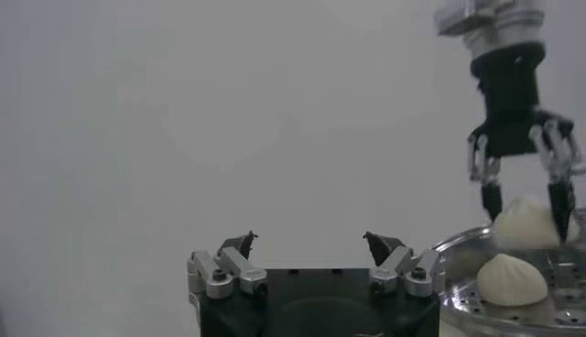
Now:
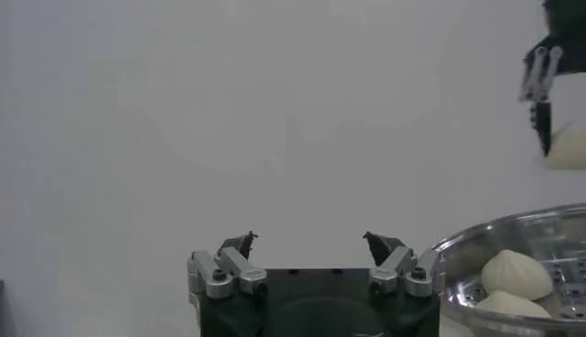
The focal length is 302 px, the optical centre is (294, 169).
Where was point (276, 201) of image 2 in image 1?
[274, 201]
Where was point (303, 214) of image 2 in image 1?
[300, 215]
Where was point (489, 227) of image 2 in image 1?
[486, 231]
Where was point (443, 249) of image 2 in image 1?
[441, 250]
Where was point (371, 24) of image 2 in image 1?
[371, 26]
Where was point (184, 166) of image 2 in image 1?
[181, 164]
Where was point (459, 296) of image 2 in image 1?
[454, 299]
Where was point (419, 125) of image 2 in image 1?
[418, 128]
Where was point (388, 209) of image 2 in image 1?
[385, 211]
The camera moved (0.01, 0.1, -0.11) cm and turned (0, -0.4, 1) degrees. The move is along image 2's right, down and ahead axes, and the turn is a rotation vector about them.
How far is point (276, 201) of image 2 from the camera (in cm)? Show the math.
In image 1: (274, 201)
Lens distortion: small
Corrected for the turn = (274, 201) rotated by (0, 0.4, -1) degrees = (277, 201)
Parallax in x = 277 - 276 = 1 px, too small to triangulate
Estimated depth ~ 63.6 cm
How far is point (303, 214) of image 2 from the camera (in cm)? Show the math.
In image 1: (300, 215)
Lens distortion: small
Corrected for the turn = (300, 215) rotated by (0, 0.4, -1) degrees = (303, 215)
Parallax in y = 215 - 214 = 1 px, too small to triangulate
Estimated depth ~ 63.4 cm
